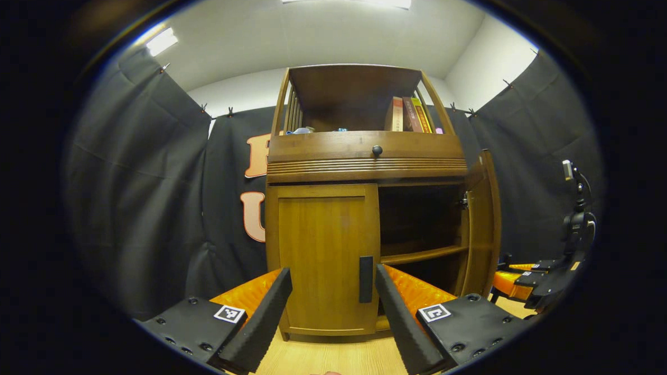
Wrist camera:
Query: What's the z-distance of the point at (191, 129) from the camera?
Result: It's 32.5 inches away.
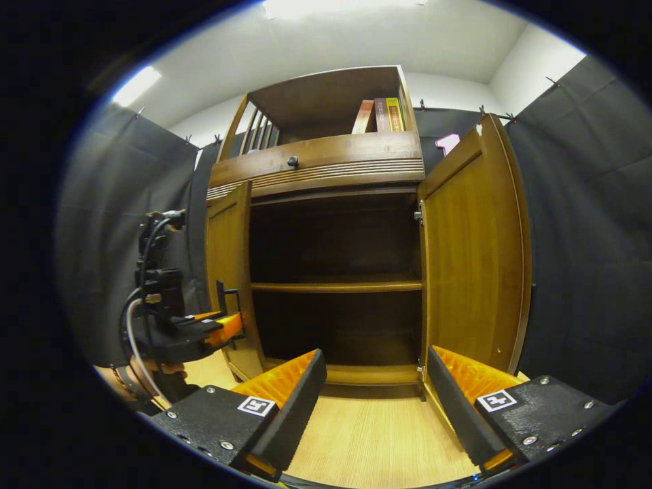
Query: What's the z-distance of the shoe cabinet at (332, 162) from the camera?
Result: It's 18.4 inches away.
